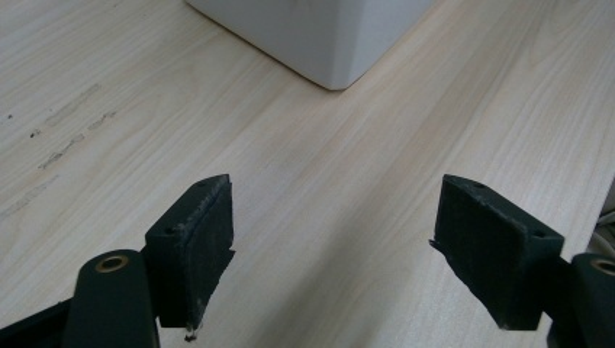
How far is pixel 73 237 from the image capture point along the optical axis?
16.5 centimetres

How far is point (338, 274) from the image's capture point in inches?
6.21

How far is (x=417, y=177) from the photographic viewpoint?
180mm

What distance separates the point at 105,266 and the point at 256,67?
0.567ft

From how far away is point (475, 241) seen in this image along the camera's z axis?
0.082 meters

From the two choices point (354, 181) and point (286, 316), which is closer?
point (286, 316)

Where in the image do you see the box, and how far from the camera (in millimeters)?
(319, 44), 170 millimeters

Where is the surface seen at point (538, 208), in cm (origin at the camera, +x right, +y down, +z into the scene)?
(12.8, 1.9, 17.3)

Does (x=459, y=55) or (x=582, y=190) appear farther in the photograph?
(x=459, y=55)

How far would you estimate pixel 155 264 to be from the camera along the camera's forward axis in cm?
6.9

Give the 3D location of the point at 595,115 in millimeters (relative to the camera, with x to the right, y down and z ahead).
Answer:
(184, -38, 199)

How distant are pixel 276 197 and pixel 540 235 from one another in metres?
0.127

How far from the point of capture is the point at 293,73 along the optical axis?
0.210 m

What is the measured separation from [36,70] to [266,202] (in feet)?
0.612

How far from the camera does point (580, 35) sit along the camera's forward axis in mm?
228

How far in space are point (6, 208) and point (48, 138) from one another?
0.147 feet

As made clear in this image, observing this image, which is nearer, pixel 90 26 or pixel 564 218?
pixel 564 218

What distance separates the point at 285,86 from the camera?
206 millimetres
